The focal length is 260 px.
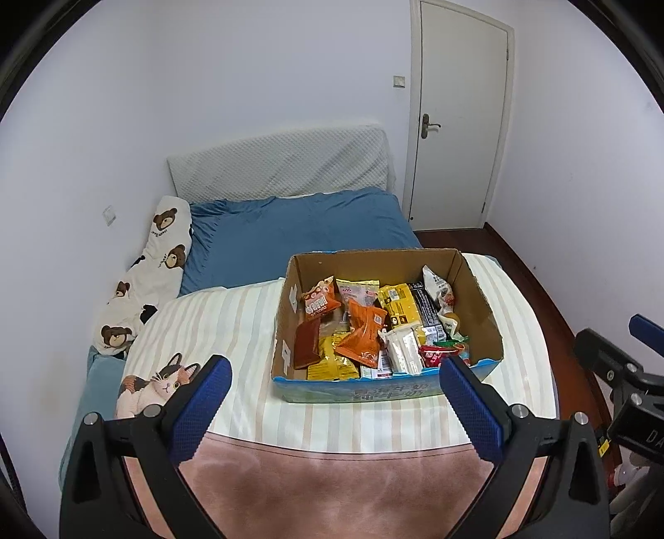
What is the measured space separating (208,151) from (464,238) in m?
2.244

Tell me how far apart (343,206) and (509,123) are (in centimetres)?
174.4

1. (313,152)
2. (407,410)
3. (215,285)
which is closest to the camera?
(407,410)

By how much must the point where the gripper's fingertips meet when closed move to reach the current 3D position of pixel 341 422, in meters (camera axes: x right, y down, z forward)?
(0.015, 0.171, 0.226)

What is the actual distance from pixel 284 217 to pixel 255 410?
4.107 ft

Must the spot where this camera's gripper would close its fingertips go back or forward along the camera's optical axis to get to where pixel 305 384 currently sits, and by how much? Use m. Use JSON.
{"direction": "forward", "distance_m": 0.184}

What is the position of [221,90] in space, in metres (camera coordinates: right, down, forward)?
(-0.689, -1.255, 1.115)

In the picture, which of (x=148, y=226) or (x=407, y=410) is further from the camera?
(x=148, y=226)

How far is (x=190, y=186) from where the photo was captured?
1.487m

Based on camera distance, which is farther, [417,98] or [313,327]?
[417,98]

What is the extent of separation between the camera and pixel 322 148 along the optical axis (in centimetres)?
148.3

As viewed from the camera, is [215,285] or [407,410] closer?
[407,410]

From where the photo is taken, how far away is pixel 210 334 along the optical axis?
467 mm

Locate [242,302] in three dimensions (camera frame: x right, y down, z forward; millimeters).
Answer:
(-186, 27, 505)

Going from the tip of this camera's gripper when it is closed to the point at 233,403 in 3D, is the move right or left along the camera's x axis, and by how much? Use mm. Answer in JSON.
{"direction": "left", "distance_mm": 164}

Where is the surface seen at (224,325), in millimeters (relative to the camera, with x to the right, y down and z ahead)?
(-217, 72, 478)

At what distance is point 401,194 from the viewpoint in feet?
6.205

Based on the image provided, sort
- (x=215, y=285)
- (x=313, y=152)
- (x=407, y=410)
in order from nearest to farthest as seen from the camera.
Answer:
(x=407, y=410) → (x=215, y=285) → (x=313, y=152)

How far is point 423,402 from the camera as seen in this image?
363 millimetres

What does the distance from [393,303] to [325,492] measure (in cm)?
34.4

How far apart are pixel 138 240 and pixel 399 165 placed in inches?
71.92

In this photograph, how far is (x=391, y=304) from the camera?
46.0 centimetres

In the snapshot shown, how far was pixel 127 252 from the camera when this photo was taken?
101.6cm

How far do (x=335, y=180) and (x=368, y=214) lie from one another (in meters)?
0.432

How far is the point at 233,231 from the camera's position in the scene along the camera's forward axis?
1366 millimetres

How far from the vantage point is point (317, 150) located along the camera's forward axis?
4.875 feet

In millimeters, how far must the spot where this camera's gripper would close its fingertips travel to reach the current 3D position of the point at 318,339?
291
